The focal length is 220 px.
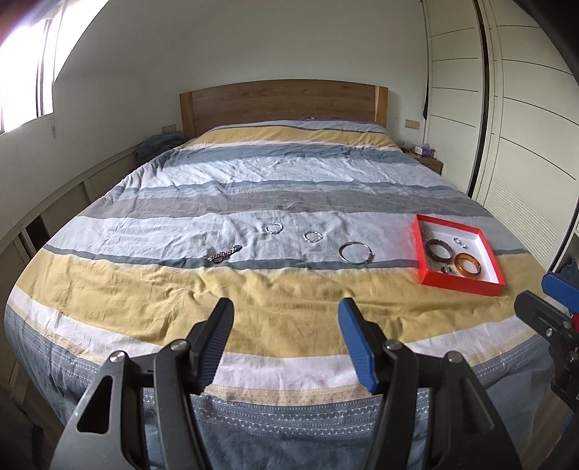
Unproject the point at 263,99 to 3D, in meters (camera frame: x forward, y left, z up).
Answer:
(1.616, 0.197, 1.236)

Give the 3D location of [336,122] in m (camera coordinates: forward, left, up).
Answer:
(1.546, -0.395, 0.964)

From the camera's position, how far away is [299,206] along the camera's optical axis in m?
0.581

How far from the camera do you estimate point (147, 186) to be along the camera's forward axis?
80.8 centimetres

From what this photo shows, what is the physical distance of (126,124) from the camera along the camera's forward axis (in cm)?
138.0

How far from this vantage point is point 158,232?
0.502 meters

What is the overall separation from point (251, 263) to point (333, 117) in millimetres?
1783

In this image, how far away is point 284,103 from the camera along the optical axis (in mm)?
1635

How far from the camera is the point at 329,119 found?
1.590 metres

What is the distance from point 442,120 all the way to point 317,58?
1255mm

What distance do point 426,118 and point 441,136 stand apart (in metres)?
0.314

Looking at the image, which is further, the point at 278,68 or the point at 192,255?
the point at 278,68

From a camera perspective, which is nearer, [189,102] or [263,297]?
[263,297]

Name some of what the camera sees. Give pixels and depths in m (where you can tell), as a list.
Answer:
- large silver bangle [355, 252]
- dark chain bracelet [224, 253]
- wooden headboard [282, 102]: 1.633 m
- bed [289, 174]: 0.838 m
- red tray [427, 281]: 0.347 m

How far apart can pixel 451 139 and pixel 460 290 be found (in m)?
1.814

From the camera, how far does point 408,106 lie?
5.348 ft

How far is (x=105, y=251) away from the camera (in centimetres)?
42.9

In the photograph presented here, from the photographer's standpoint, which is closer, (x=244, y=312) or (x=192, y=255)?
(x=244, y=312)
